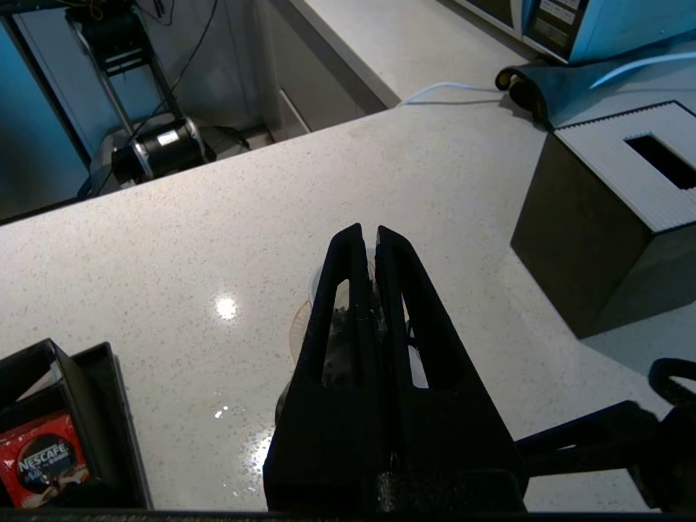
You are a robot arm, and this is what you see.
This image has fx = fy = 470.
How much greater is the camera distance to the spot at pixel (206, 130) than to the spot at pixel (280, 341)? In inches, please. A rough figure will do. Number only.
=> 50
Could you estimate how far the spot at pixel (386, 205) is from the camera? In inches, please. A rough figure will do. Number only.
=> 23
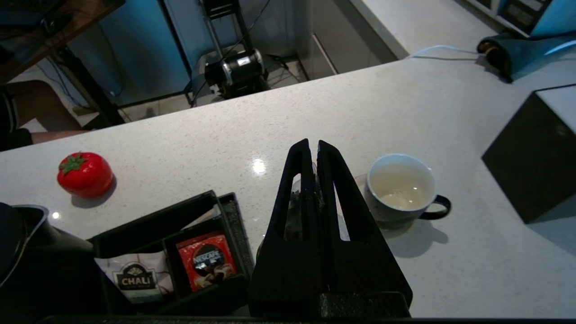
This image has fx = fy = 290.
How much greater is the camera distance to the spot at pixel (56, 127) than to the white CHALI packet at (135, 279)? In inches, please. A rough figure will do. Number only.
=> 34
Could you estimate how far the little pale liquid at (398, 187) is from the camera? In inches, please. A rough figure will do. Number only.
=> 16
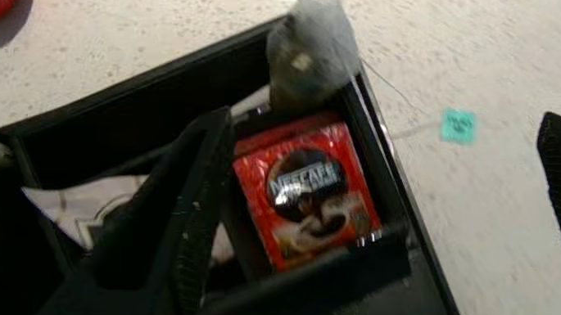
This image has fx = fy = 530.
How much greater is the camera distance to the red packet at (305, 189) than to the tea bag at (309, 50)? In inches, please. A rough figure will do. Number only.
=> 2
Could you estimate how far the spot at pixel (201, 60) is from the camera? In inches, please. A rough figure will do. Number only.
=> 11
